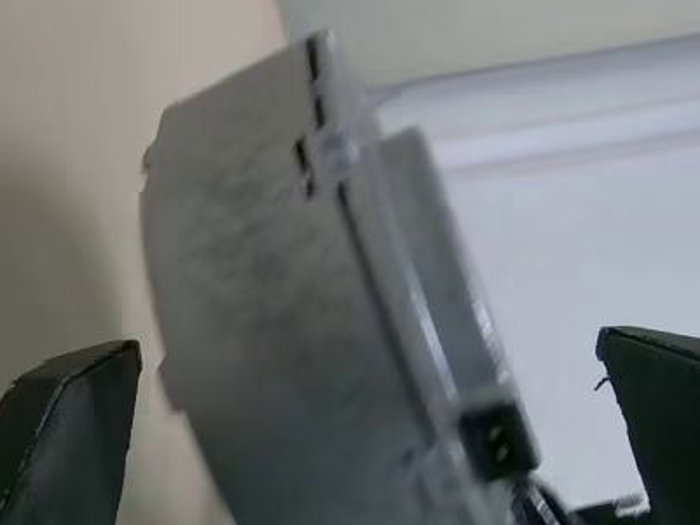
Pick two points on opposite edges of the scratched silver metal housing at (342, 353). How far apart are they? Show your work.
Real size ~ 4.4 cm
Edge pixels: (184, 411), (480, 303)
Size in pixels = sqrt((480 - 184)**2 + (411 - 303)**2) = 315 px
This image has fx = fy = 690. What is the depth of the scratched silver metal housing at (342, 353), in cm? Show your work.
Distance = focal length * real size / size in pixels = 690 * 4.4 / 315 = 9.6 cm
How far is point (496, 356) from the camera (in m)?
0.092
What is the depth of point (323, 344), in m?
0.089
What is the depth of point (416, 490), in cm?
8.9
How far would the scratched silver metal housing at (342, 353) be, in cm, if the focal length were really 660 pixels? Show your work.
Distance = focal length * real size / size in pixels = 660 * 4.4 / 315 = 9.2 cm
